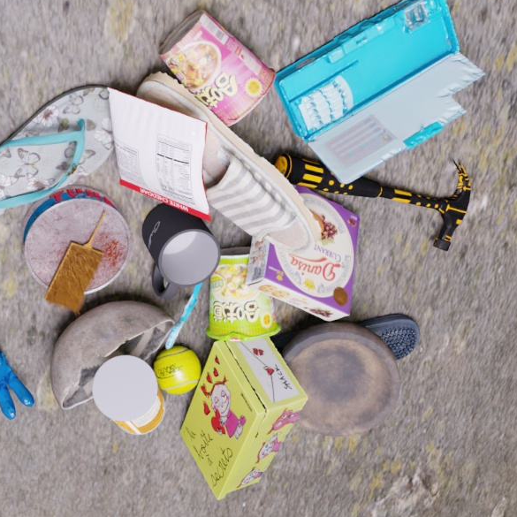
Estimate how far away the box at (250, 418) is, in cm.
109.3
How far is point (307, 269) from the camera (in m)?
1.018
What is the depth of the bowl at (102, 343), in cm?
102.7
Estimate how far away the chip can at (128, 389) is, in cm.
102.4
